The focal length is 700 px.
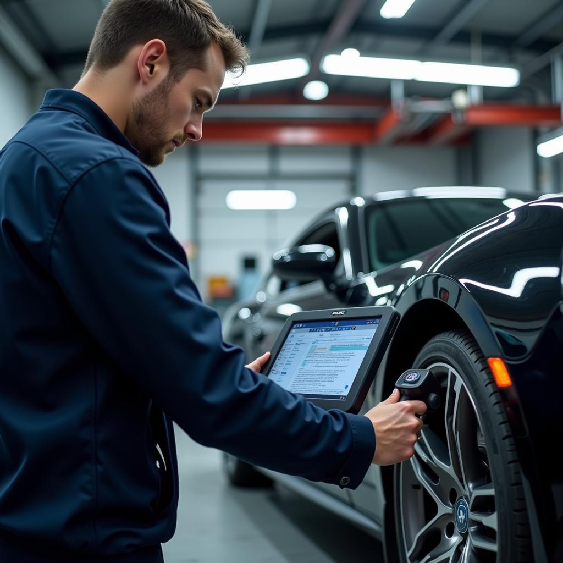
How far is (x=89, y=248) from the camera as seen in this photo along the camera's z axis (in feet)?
3.22

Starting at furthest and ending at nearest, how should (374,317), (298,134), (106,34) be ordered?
(298,134) → (374,317) → (106,34)

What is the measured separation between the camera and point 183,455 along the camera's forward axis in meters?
5.24

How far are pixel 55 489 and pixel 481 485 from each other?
2.80 feet

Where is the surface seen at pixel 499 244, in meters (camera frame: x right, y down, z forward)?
(0.46, -0.08, 1.47)

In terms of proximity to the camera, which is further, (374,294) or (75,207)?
(374,294)

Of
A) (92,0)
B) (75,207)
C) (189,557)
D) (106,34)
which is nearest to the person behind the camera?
(75,207)

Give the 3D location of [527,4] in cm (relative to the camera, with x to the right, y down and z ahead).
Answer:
(330, -372, 943)

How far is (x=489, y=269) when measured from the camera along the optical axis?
145 cm

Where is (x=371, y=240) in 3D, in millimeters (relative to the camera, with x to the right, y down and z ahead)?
(350, -159, 2738)

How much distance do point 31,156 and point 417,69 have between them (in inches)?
309

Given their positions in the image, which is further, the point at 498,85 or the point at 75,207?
the point at 498,85

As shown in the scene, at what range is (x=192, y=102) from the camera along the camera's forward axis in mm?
1243

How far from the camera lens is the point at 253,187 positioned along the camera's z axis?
1418 centimetres

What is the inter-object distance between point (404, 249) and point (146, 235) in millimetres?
1820

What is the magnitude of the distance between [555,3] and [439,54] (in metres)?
2.34

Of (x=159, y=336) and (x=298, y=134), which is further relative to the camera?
(x=298, y=134)

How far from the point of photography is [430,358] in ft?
5.33

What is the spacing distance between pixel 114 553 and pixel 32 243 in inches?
19.3

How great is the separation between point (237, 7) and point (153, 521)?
9.01 m

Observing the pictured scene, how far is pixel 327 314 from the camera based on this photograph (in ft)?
5.55

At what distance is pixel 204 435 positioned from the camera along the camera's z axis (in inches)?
41.5

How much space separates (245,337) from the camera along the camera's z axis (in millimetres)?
3680
